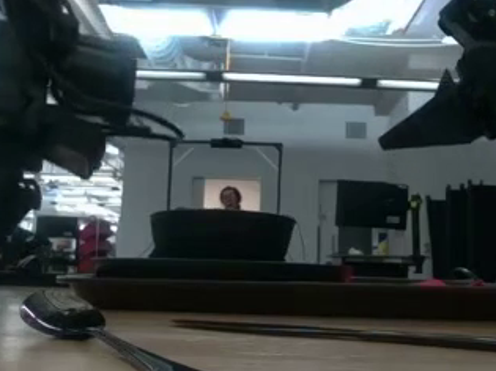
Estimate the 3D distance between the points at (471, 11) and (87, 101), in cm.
33.7
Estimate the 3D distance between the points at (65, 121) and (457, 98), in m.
0.32
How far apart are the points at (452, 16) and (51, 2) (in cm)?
33.8
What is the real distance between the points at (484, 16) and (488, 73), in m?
0.07
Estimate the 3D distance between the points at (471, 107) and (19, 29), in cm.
38.7
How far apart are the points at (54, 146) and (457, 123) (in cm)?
33.5
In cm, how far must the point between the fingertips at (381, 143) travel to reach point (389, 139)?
1.1
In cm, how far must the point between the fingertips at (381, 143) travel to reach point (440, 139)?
5.1
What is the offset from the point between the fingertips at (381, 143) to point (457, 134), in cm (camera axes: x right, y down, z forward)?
5.1, -0.2, -3.9
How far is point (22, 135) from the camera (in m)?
0.38
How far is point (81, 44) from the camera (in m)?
0.48
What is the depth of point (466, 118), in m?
0.39
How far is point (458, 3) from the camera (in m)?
0.40
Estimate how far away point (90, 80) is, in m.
0.47
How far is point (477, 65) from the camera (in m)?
0.33
